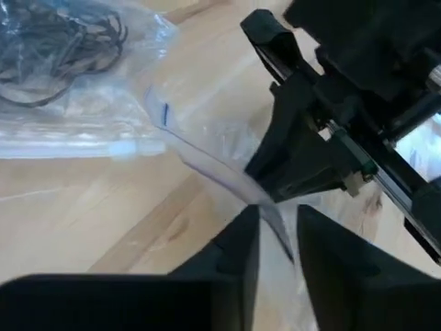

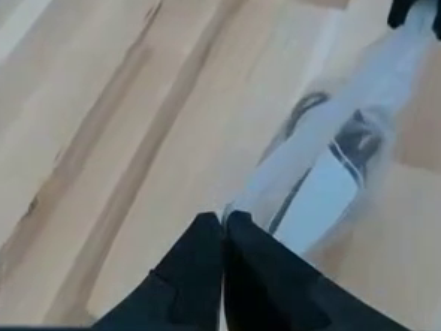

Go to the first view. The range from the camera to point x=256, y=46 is 0.189 meters.
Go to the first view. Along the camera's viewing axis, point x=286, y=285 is 0.187 meters out.
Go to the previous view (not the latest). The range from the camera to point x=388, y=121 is 0.141 meters.
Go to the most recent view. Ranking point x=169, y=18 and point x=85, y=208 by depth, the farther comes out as point x=169, y=18.
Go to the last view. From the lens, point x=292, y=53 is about 0.324 meters away.
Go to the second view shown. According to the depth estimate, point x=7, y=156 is 0.298 meters from the camera.
